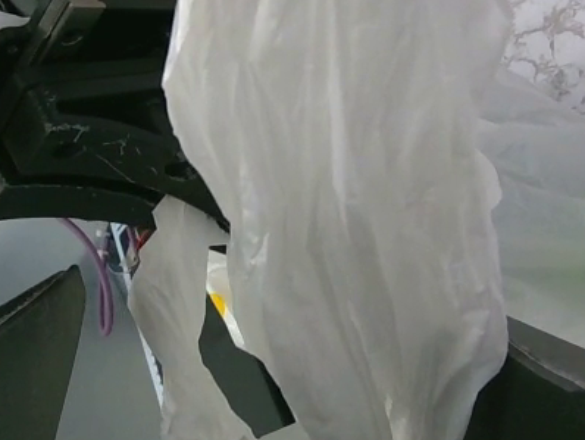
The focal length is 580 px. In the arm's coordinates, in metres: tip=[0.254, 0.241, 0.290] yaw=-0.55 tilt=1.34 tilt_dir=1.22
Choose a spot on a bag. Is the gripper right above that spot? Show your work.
Bag: at (354, 189)
Where the gripper would land: (549, 374)
Error right in the image ≈ 0.056 m (measured parallel to the ground, though from here the point appears left of the landing spot)
Error up in the image ≈ -0.003 m
Image right, in the arm's axes = (cos(yaw), sin(yaw)) = (cos(-0.55), sin(-0.55)) = (0.853, -0.523)
Image up, in the arm's axes = (-sin(yaw), cos(yaw)) = (0.523, 0.853)
Move = error right × image right + error up × image up = 0.056 × (0.853, -0.523) + (-0.003) × (0.523, 0.853) = (0.046, -0.032) m
New position = tip + move = (0.254, 0.241) + (0.046, -0.032) = (0.300, 0.209) m
Distance to move = √(0.046² + (-0.032)²) = 0.056 m
Lined up (within 0.02 m)? 0.056 ≥ 0.02, so no
